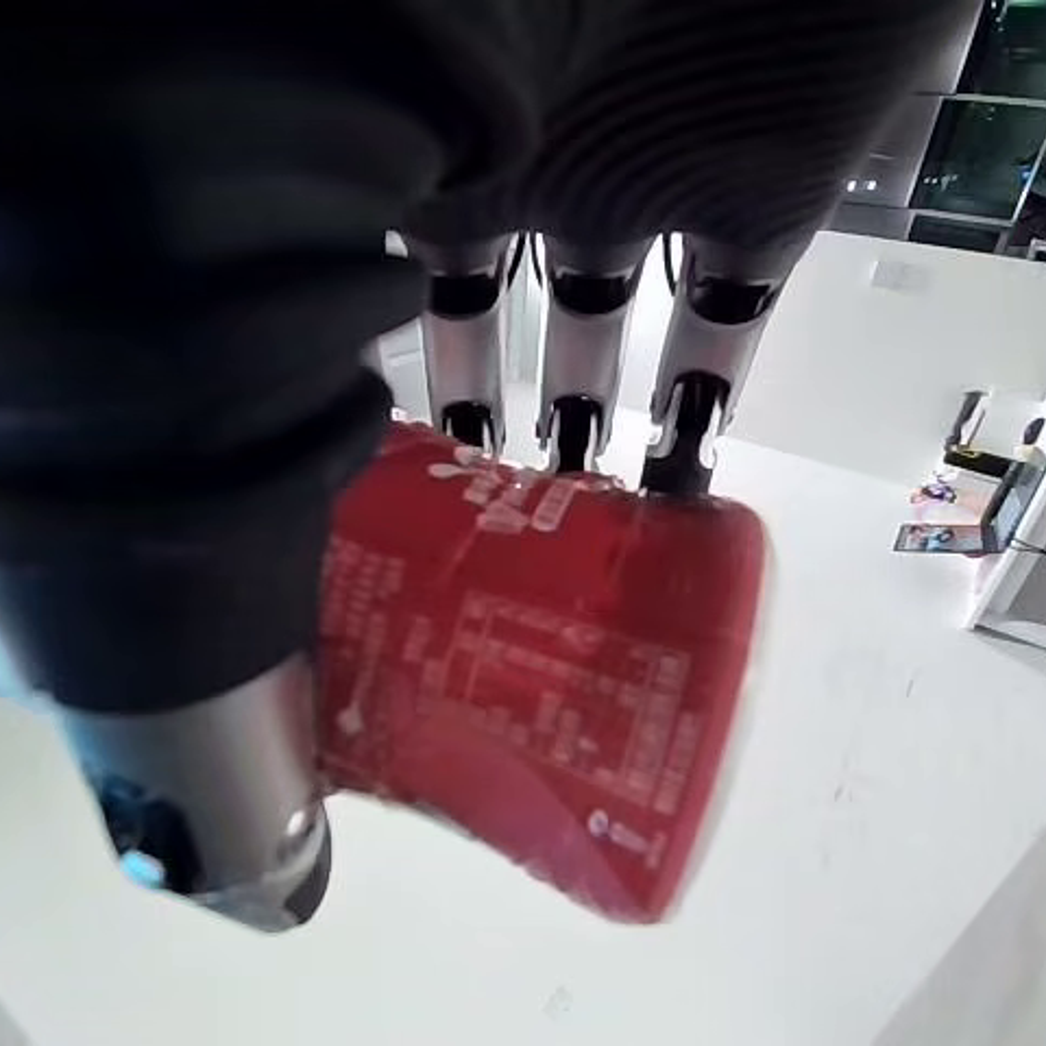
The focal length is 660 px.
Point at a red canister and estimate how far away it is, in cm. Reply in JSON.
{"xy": [541, 698], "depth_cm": 9.0}
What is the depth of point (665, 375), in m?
0.14
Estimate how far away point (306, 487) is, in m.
0.06
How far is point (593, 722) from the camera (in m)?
0.09
